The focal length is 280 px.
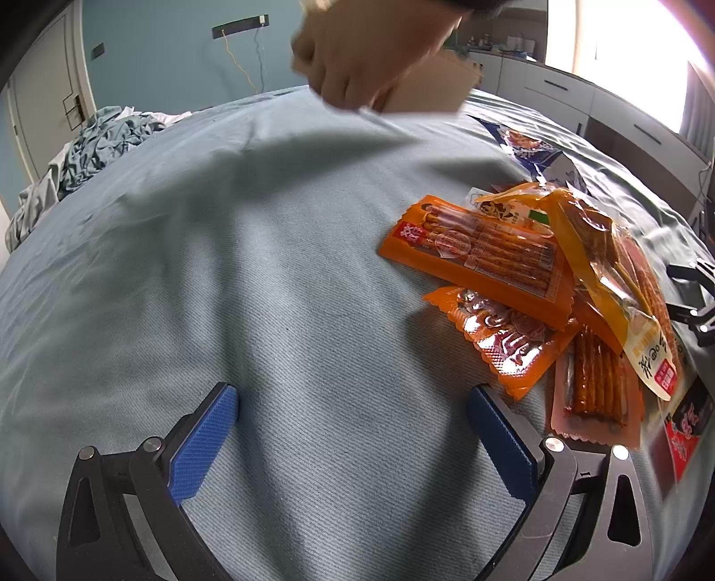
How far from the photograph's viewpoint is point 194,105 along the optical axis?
3.827ft

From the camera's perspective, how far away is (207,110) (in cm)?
65.4

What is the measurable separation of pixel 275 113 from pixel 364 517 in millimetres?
580

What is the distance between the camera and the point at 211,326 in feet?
0.418

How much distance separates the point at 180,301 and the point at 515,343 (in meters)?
0.178

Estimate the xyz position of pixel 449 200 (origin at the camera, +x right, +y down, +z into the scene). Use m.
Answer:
(0.076, -0.084, 0.200)

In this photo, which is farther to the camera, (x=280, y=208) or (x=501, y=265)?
(x=280, y=208)

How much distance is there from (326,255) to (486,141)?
32.6 centimetres

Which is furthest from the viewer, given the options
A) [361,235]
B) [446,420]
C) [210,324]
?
[361,235]

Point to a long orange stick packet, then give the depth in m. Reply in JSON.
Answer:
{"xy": [478, 259], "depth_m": 0.137}

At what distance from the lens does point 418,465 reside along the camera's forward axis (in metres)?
0.088

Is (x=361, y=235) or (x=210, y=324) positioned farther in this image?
(x=361, y=235)

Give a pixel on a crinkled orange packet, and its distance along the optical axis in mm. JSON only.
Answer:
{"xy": [505, 340], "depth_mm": 110}

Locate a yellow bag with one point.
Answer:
(617, 277)

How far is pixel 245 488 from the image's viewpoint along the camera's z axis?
81mm

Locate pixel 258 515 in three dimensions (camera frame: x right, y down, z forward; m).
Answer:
(-0.035, 0.077, 0.075)

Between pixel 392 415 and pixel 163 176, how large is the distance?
0.381m

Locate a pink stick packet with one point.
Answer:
[595,393]

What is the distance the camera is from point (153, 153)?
37.8 cm

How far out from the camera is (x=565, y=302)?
0.349ft

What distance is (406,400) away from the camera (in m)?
0.105
